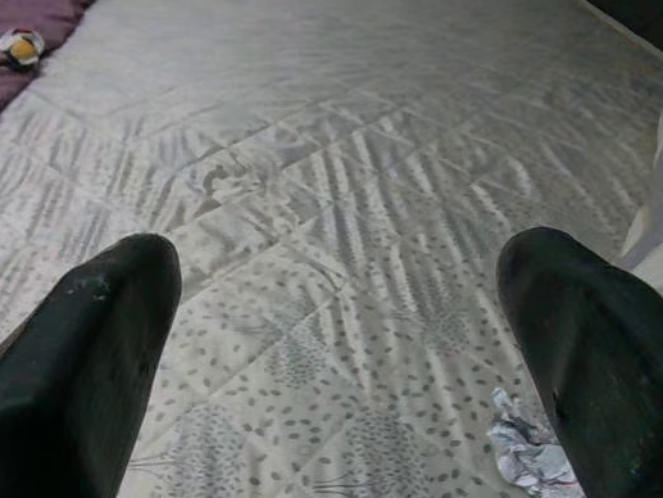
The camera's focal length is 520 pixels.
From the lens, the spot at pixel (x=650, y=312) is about 7.0 cm away.
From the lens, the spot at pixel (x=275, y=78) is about 89.4 cm away.
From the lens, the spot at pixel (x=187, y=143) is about 72.6 cm away.
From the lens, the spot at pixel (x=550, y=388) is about 8.6 cm away.
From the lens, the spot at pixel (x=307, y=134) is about 77.0 cm away.
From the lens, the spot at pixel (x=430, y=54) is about 103.5 cm away.
